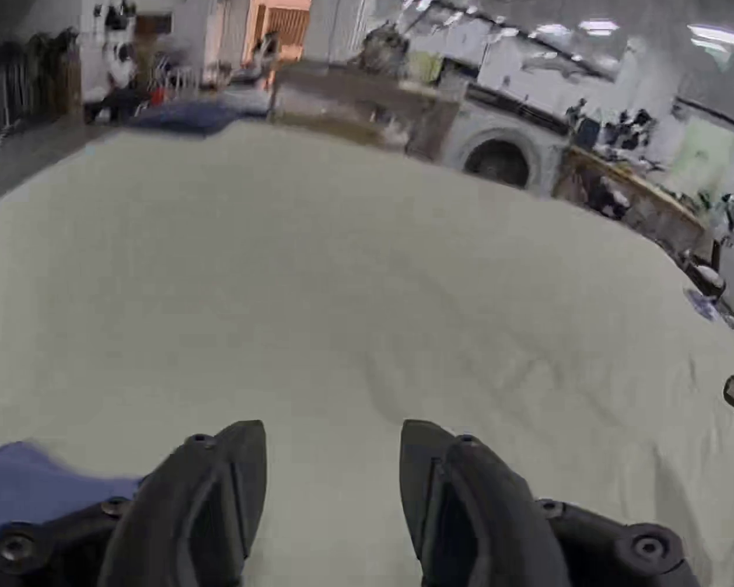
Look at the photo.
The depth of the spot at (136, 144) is 0.682 m.
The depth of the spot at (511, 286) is 0.490 m.
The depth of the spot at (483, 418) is 0.297 m.
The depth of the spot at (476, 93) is 1.259 m.
